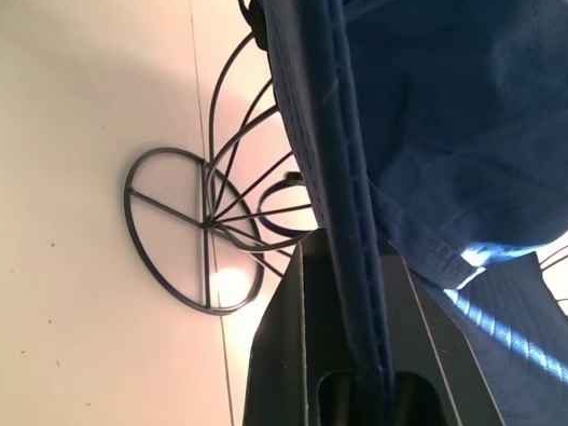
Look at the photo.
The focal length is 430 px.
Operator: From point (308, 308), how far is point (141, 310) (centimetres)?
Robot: about 21.9 cm
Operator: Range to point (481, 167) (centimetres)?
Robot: about 13.7 cm
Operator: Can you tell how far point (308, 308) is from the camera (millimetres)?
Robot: about 69 mm
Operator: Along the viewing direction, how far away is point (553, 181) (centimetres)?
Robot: about 14.4 cm
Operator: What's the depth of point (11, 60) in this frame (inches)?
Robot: about 11.0 in
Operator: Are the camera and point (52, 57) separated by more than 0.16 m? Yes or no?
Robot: yes
